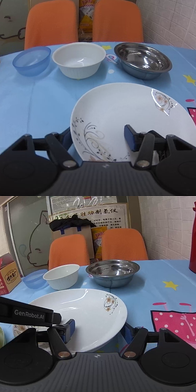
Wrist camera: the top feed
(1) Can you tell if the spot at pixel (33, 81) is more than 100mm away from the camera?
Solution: yes
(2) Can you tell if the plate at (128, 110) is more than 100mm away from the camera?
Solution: yes
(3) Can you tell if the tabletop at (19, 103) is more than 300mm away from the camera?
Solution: no
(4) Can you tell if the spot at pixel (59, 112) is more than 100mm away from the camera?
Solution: yes
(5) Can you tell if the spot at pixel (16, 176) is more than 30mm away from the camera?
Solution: yes
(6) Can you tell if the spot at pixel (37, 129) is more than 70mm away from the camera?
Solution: yes
